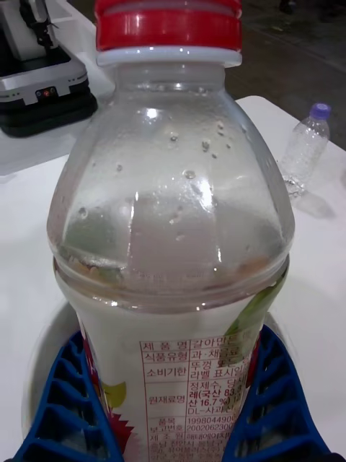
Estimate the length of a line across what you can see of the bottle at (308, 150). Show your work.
Actual size ≈ 6.4 cm
Opposite edges: (289, 141), (319, 156)
Size in the image = sqrt((319 - 289)^2 + (156 - 141)^2) = 34 px
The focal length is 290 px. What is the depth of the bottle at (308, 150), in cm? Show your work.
Distance = focal length * actual size / size in the image = 290 * 6.4 / 34 = 54.6 cm
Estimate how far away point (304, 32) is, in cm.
363.7
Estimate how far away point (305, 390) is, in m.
0.411
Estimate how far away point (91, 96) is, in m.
2.030
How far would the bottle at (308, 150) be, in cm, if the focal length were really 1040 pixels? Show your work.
Distance = focal length * actual size / size in the image = 1040 * 6.4 / 34 = 195.8 cm
